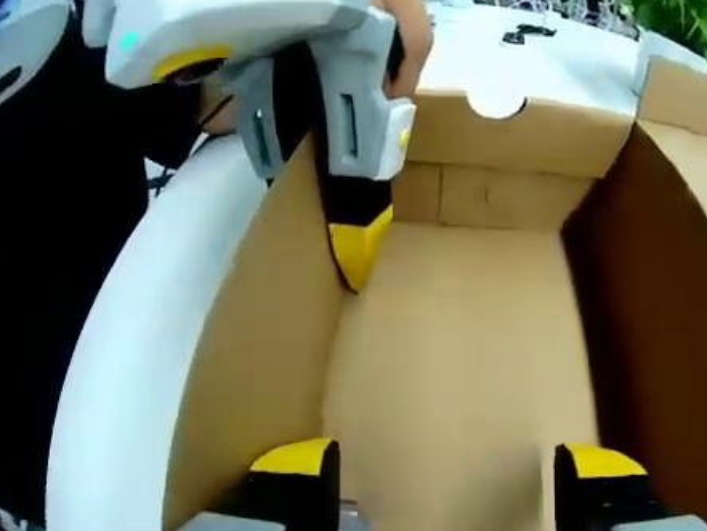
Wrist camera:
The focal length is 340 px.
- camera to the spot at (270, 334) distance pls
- Its depth is about 4.4 in.
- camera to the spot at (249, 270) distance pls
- Its depth is about 4.0 in.
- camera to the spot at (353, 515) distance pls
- Its depth is about 4.6 in.
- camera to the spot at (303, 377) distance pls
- Its depth is about 5.4 in.
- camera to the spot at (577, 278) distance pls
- Its depth is about 6.7 in.
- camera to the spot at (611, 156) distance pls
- Its depth is about 5.3 in.
